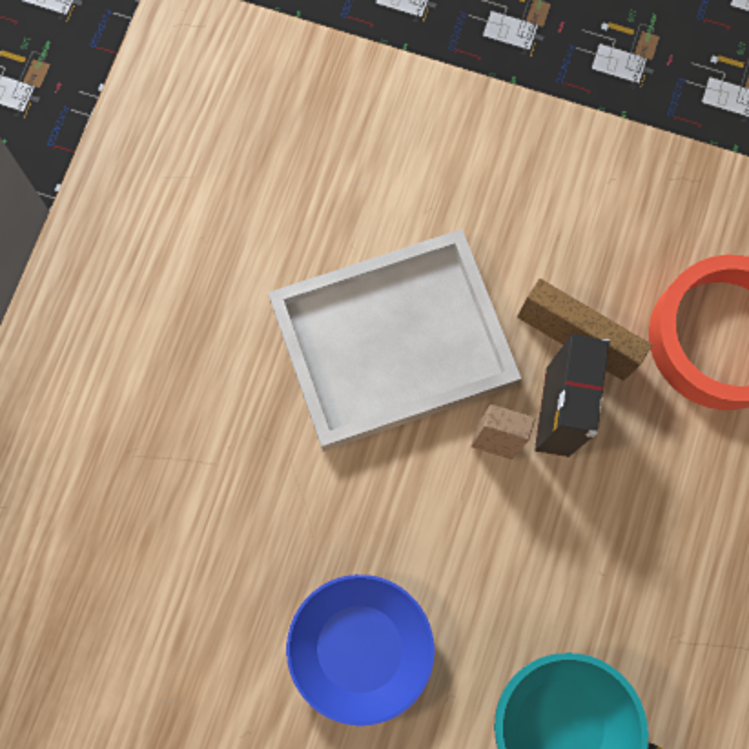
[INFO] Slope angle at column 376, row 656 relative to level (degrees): 0 deg
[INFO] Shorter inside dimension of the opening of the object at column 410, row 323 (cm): 9.0 centimeters
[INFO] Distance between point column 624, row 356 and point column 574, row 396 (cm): 6.4 centimeters
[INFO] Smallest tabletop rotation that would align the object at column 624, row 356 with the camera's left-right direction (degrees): 32 deg
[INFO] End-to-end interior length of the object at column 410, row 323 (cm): 11.6 centimeters
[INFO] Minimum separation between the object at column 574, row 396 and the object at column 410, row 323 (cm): 1.7 centimeters
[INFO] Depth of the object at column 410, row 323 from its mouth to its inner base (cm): 1.1 centimeters
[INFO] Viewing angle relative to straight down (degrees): 15 deg
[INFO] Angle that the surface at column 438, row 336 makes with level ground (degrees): 0 deg
